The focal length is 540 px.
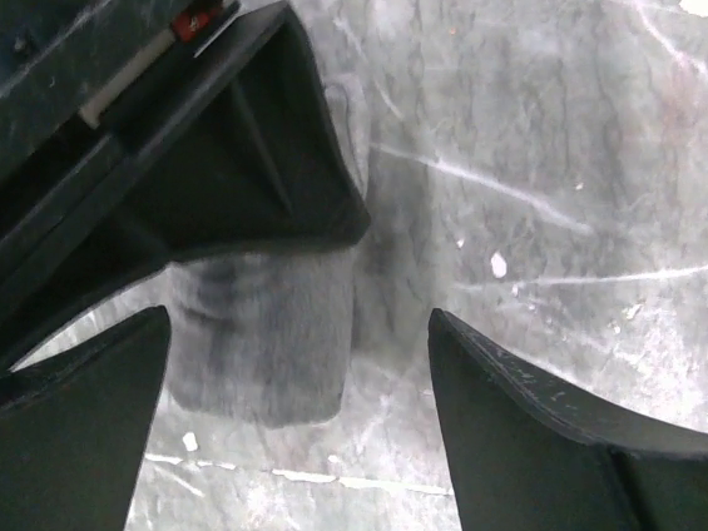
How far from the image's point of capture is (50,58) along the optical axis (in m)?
0.087

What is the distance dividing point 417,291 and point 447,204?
33mm

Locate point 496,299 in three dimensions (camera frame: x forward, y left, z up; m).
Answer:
(0.197, -0.051, -0.012)

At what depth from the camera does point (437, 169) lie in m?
0.198

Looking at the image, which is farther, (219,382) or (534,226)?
(534,226)

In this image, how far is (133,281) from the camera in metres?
0.112

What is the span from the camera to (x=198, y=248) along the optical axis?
0.415 feet

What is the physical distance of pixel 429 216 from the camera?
20.0 cm

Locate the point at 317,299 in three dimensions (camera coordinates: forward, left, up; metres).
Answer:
(0.173, 0.012, -0.011)

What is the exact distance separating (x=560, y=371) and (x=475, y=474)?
0.101 metres

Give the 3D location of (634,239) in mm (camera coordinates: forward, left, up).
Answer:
(187, -94, 9)

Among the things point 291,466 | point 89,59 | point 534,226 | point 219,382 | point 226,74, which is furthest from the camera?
point 291,466

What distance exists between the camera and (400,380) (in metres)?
0.204

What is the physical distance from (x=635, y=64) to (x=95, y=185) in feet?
0.574

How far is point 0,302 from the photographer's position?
0.088m

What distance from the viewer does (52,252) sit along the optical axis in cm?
9.3

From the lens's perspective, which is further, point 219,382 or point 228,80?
point 219,382

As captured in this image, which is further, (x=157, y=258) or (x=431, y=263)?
(x=431, y=263)

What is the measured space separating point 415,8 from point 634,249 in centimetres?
11.5

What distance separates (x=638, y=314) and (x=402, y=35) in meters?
0.128

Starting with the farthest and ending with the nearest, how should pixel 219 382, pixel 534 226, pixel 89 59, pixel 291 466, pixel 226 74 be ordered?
pixel 291 466, pixel 534 226, pixel 219 382, pixel 226 74, pixel 89 59

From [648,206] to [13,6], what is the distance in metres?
0.187

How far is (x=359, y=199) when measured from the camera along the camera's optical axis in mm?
171
